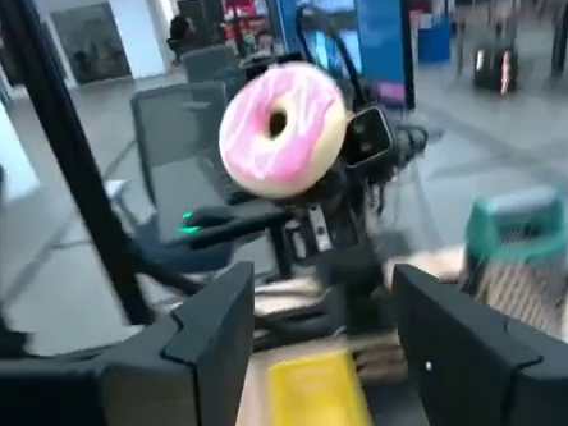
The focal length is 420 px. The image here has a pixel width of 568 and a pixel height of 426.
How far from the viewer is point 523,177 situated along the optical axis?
10.152 feet

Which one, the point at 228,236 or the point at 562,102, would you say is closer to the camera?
the point at 228,236

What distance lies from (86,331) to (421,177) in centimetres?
263.4

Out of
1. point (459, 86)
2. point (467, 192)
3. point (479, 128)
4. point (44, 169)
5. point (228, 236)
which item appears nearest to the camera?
point (228, 236)

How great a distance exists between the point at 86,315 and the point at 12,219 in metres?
2.070

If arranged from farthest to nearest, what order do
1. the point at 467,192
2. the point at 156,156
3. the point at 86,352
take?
the point at 467,192
the point at 156,156
the point at 86,352

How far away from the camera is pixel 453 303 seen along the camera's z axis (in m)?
0.080

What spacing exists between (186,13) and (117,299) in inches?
170.81

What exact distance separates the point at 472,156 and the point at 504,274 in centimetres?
337.4

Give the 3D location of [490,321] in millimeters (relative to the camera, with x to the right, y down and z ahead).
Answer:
(36, 19, 73)

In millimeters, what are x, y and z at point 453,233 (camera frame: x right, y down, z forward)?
(1063, 128, 2617)

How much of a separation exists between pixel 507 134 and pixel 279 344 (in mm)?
3913

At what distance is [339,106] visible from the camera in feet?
0.762

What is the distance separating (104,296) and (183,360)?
2712 mm

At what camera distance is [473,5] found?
5573 millimetres

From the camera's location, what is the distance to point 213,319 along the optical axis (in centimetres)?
7.5

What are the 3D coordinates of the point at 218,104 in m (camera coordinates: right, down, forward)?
(-0.294, -0.484, 1.859)

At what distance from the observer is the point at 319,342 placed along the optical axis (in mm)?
698

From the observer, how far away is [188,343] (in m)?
0.066

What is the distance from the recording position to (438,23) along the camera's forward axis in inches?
244.37

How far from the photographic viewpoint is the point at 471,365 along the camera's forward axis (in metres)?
0.068

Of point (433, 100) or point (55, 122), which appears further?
point (433, 100)

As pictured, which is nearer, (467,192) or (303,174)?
(303,174)
